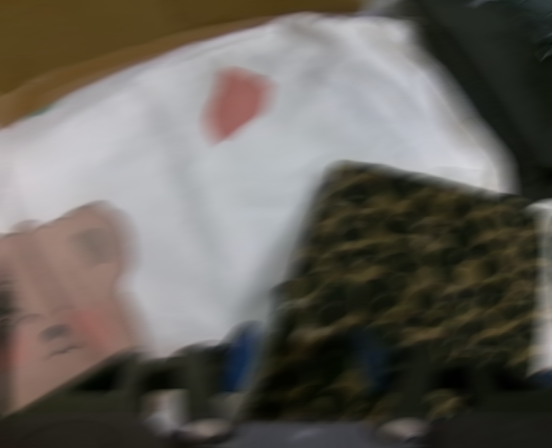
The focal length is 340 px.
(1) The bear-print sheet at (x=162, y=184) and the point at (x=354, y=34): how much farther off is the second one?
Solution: Around 0.057 m deeper.
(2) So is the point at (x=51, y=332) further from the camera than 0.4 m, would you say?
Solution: no
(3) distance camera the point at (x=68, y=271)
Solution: The point at (x=68, y=271) sits about 0.232 m away.
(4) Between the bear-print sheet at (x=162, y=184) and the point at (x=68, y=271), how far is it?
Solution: 0.106 m or so.
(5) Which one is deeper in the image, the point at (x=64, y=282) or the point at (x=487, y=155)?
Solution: The point at (x=487, y=155), it's more distant.
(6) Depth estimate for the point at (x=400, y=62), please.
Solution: About 0.335 m.
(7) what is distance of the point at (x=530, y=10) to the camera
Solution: The camera is 0.489 m from the point at (x=530, y=10).
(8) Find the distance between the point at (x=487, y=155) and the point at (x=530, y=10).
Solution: My estimate is 0.605 m.
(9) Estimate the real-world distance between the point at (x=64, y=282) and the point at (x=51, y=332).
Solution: My estimate is 0.041 m.
